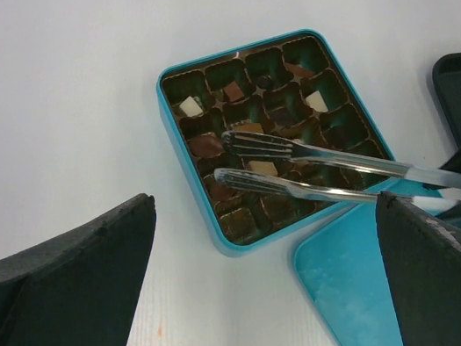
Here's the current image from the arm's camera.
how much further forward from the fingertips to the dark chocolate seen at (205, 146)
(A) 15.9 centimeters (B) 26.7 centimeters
(A) 15.9 centimeters

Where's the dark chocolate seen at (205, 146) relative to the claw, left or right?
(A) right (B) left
(B) left

